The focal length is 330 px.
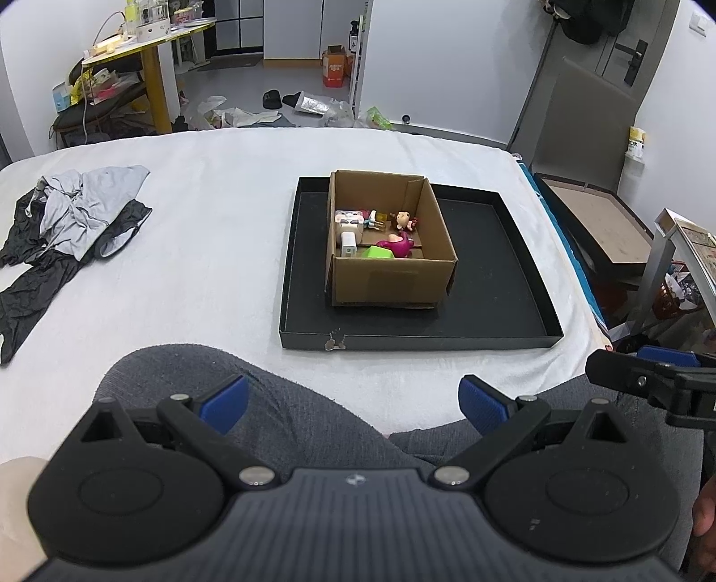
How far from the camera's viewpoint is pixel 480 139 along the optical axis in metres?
1.73

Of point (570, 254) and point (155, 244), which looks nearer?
point (155, 244)

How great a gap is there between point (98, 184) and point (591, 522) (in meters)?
0.87

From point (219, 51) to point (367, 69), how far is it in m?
2.21

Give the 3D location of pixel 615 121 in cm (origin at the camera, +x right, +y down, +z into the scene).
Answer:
(88.7, -60.2, 75.5)

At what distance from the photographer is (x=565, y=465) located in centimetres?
5.5

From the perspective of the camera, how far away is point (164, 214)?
1.882ft

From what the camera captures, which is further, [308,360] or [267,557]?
[308,360]

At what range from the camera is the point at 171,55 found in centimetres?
135.5

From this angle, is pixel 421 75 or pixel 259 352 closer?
pixel 259 352

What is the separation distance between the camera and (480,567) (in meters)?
0.04

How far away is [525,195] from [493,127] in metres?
1.29

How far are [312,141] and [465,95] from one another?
1268mm

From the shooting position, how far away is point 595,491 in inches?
1.76

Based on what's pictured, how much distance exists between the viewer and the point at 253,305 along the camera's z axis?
466 mm

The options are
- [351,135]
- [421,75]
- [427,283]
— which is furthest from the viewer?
[421,75]

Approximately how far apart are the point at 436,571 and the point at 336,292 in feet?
1.32

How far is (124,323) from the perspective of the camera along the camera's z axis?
425 millimetres

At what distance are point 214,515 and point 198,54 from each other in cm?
371.7

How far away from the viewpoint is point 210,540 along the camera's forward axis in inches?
1.56

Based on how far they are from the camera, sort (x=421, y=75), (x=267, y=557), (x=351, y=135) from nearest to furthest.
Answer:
(x=267, y=557) → (x=351, y=135) → (x=421, y=75)

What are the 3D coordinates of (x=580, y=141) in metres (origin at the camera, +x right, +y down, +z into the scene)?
(0.732, -0.512, 0.814)

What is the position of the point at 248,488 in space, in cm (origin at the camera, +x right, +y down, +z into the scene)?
(-2.1, 3.7, 5.5)
